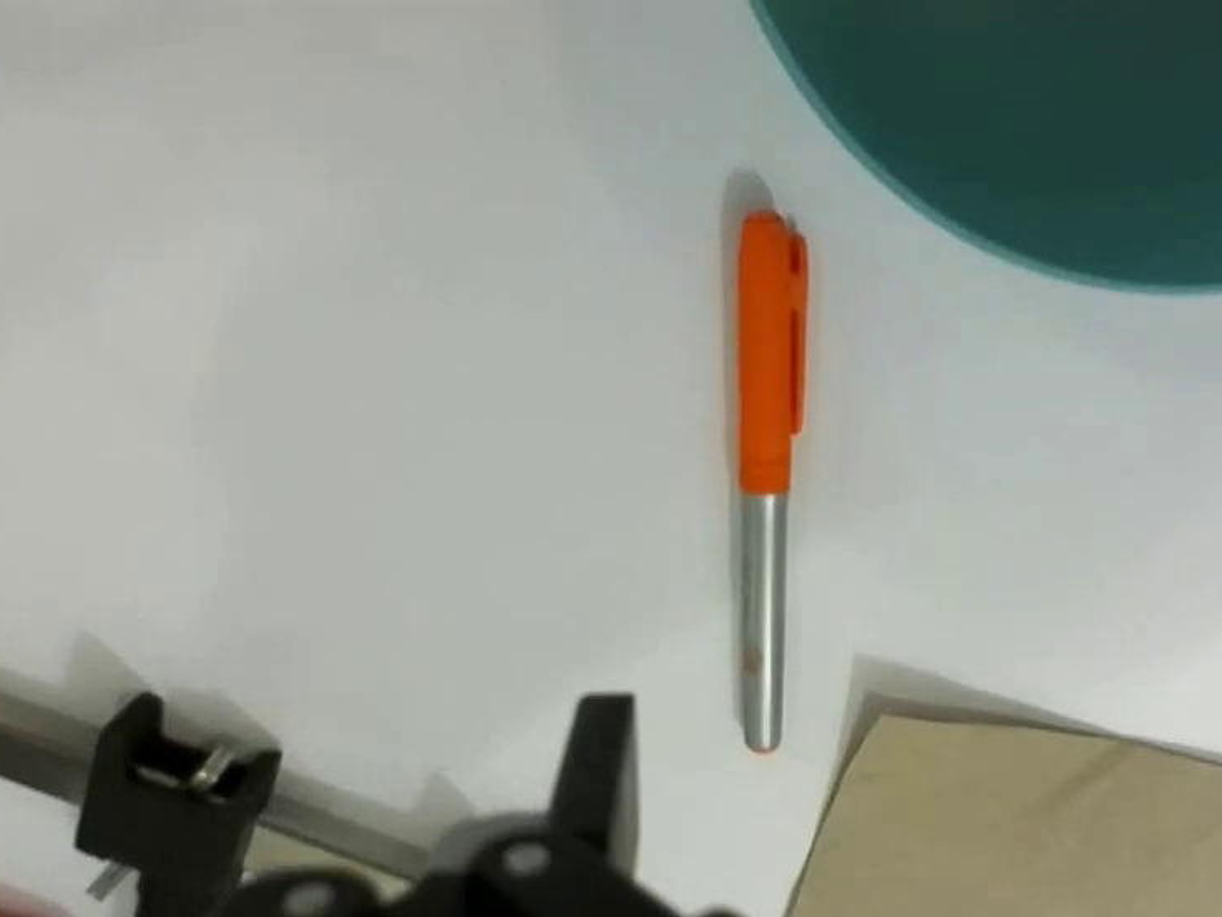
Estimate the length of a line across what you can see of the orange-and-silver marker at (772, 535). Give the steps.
True size ≈ 13.9 cm
Edge pixels: (772, 213), (772, 750)
Apparent size = 750 - 213 = 537 px
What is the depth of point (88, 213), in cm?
27.5
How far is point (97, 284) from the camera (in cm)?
28.2
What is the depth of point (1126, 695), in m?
0.33
